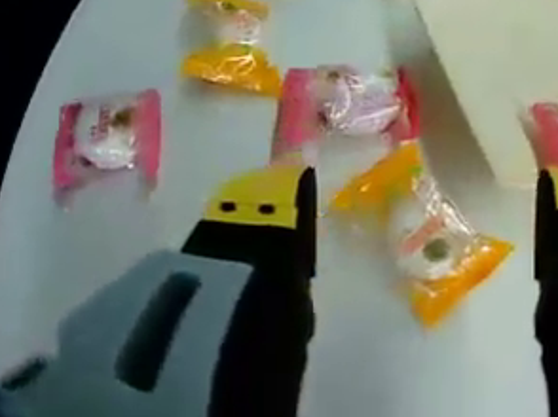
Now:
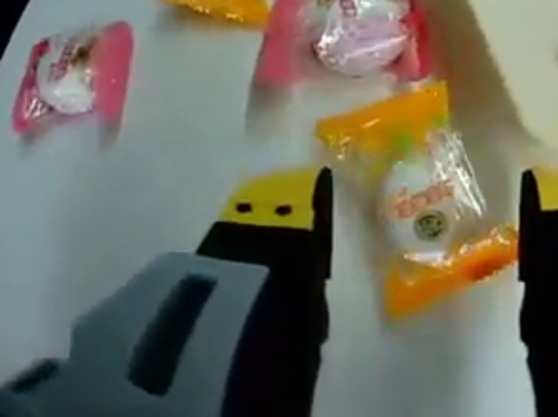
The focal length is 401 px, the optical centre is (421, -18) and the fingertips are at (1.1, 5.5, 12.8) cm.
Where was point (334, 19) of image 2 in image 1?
[342, 94]
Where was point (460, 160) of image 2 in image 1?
[443, 198]
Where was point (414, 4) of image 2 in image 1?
[403, 79]
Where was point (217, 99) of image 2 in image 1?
[241, 157]
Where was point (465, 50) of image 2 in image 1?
[445, 113]
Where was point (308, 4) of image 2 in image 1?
[316, 80]
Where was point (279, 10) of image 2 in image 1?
[290, 84]
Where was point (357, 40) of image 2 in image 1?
[361, 109]
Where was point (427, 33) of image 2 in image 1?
[416, 102]
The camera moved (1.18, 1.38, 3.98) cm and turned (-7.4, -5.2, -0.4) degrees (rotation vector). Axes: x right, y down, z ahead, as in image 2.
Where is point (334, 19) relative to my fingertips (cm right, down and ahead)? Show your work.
Match in image 1: (342, 94)
Lens distortion: small
Corrected for the turn = (342, 94) rotated by (7.4, 5.2, 0.4) degrees = (380, 38)
Parallax in x = 380 - 334 = 46 px
Pixels from centre = 380 - 421 = -41 px
Depth = (focal length · move right - pixels from centre · move ahead) / parallax = (401 · 1.18 - (-41) · 3.98) / 46 = (473.18 - (-163.18)) / 46 = 636.36 / 46 = 13.8 cm
Right of the camera = (x - centre x) · depth / focal length = (334 - 421) · 13.8 / 401 = -3.0 cm
Down from the camera = (y - centre y) · depth / focal length = (19 - (-18)) · 13.8 / 401 = 1.3 cm
Offset = (right, down, depth) - fingertips = (-3.0, 1.3, 13.8) - (1.1, 5.5, 12.8) = (-4.1, -4.2, 1.0) cm
Between the fingers? no
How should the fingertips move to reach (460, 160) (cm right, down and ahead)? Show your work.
Match in image 1: (443, 198)
Lens distortion: too large to triangulate
Depth by eye ≈ 11.6 cm
Right of the camera ≈ 1.2 cm
Down from the camera ≈ 5.6 cm
Offset = (right, down, depth) - fingertips = (1.2, 5.6, 11.6) - (1.1, 5.5, 12.8) = (0.1, 0.1, -1.2) cm
Between the fingers? yes
